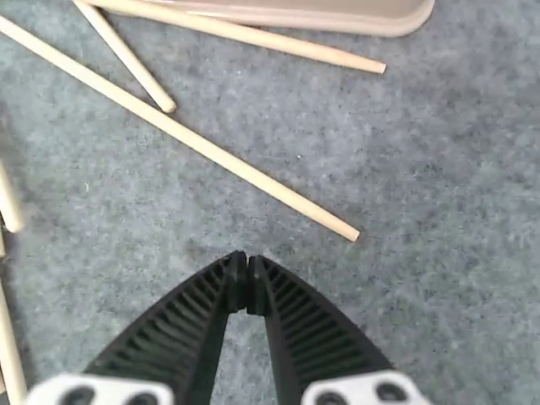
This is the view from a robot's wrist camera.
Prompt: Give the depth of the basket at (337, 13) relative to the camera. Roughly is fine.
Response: Approximately 15 centimetres.

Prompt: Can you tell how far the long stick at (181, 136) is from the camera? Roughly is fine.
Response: 15 centimetres, roughly.

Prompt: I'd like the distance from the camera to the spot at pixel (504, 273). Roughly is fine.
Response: Roughly 14 centimetres.

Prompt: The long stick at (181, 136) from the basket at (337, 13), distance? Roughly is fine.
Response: Looks like 8 centimetres.

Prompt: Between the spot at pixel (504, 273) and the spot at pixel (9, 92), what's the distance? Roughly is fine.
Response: That's roughly 21 centimetres.

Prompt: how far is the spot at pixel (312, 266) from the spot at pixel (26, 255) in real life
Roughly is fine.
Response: About 11 centimetres apart.

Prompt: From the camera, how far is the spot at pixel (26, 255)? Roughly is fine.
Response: Maybe 14 centimetres.

